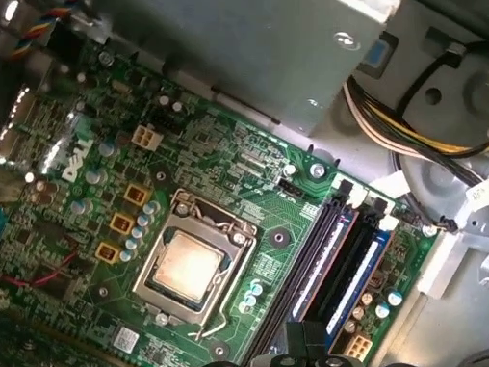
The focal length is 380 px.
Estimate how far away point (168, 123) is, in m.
0.210
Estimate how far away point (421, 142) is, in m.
0.215
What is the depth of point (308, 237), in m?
0.210
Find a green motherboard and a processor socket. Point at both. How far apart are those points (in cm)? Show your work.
Green motherboard: pixel (141, 168), depth ~ 21.3 cm
Processor socket: pixel (204, 247), depth ~ 21.2 cm
Offset across the image ~ 5.7 cm
Depth offset = 21.3 - 21.2 = 0.1 cm
Straight-line distance = sqrt(offset across the image**2 + depth offset**2) = sqrt(5.7**2 + 0.1**2) = 5.7 cm
